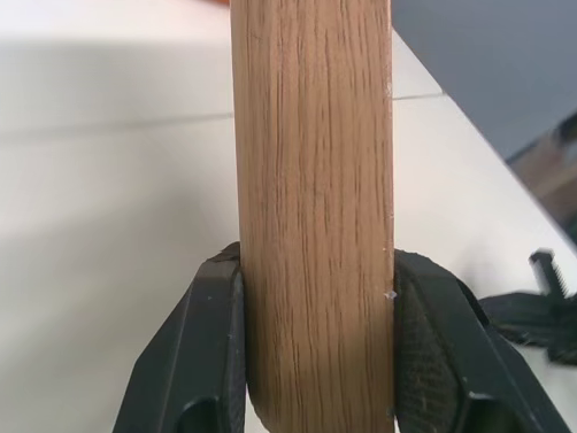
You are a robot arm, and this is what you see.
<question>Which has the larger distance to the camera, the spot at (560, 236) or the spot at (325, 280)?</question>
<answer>spot at (560, 236)</answer>
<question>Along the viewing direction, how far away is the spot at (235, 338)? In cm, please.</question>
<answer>6.9</answer>
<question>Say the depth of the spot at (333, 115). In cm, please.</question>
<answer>7.8</answer>
